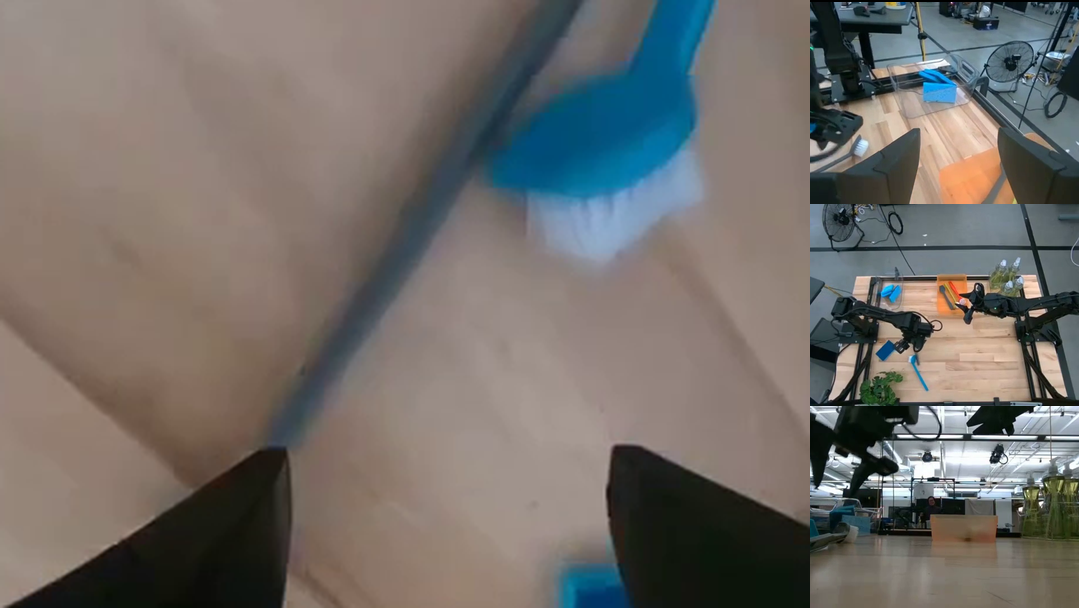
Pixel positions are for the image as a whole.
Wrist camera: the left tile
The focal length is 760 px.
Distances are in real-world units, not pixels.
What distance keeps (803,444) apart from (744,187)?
8.4 centimetres

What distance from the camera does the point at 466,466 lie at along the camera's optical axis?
0.209 metres

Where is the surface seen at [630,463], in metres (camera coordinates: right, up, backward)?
(0.030, -0.021, -0.100)

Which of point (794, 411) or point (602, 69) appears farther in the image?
point (794, 411)

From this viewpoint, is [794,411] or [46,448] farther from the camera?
[794,411]

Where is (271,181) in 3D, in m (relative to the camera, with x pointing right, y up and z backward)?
(-0.032, 0.029, -0.183)

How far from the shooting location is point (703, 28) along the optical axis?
182 millimetres

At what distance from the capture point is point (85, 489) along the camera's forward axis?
0.187m

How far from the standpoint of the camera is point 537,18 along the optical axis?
187 mm

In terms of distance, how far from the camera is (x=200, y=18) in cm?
17.2

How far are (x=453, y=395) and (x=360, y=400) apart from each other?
0.084 ft

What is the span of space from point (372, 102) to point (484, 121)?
2.7 centimetres

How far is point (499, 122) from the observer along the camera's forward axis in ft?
0.618

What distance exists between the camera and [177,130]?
6.93 inches

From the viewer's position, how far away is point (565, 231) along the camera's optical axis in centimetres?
17.3

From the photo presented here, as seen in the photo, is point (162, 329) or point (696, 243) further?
point (696, 243)

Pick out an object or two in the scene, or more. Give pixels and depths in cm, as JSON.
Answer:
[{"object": "grey brush handle", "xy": [428, 206], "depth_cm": 18.6}]

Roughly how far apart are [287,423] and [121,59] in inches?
3.71
